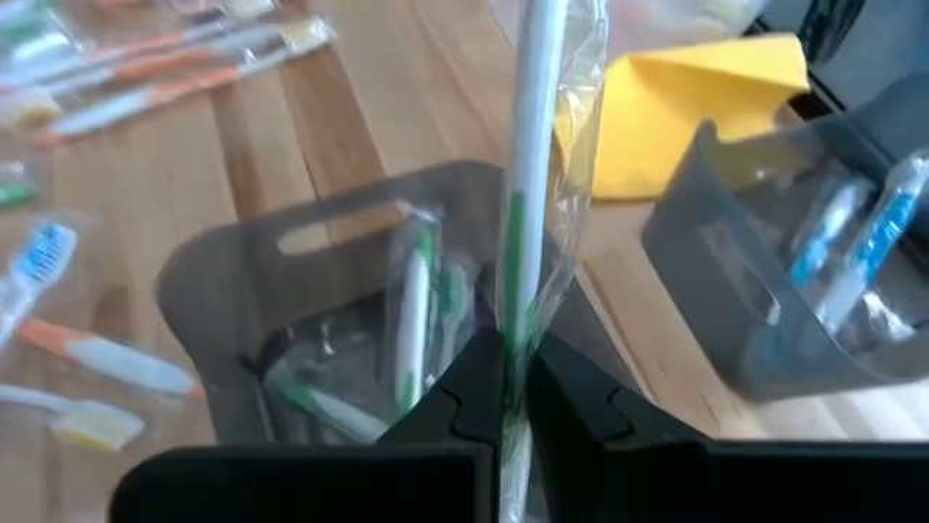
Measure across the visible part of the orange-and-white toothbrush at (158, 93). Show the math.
Real size ≈ 19.2 cm
Edge pixels: (36, 144), (327, 25)
Size in the image = √((327 - 36)² + (144 - 25)²) = 314 px
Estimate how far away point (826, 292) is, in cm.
25.1
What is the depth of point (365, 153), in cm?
29.3
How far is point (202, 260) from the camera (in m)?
0.165
